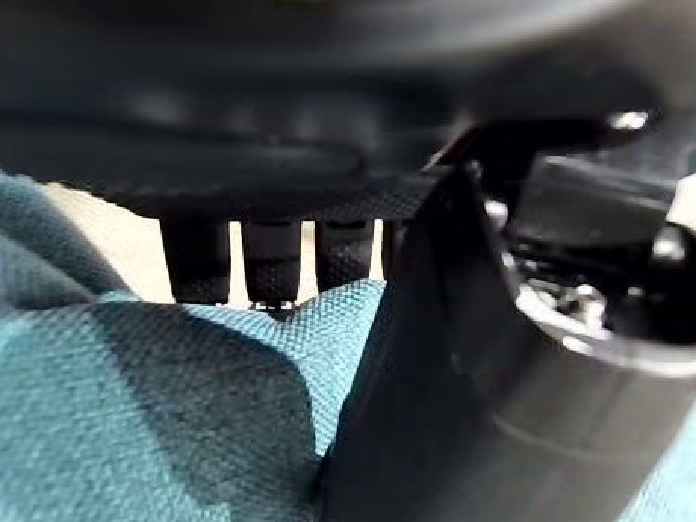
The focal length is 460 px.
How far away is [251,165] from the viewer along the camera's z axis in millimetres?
67

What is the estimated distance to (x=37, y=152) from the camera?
0.062 metres

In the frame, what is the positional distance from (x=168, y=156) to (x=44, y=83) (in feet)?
0.054

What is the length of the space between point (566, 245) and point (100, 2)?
0.063 meters

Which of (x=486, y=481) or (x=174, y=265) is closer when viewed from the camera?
(x=486, y=481)

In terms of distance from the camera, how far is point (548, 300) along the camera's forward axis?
6.1 centimetres

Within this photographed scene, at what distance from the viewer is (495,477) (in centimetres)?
6.4

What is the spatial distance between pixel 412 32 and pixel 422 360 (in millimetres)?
43

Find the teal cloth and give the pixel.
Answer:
(43, 465)

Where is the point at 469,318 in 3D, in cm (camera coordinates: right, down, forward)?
(1.6, 0.8, 6.1)

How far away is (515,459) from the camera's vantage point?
6.2 centimetres

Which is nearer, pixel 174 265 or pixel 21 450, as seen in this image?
pixel 21 450

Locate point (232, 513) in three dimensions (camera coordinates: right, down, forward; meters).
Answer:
(-0.019, 0.042, 0.074)

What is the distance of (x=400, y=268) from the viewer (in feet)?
0.249

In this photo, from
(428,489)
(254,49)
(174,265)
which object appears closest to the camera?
(254,49)

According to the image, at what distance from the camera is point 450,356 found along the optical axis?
0.211 ft

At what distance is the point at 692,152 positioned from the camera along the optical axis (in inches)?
2.50
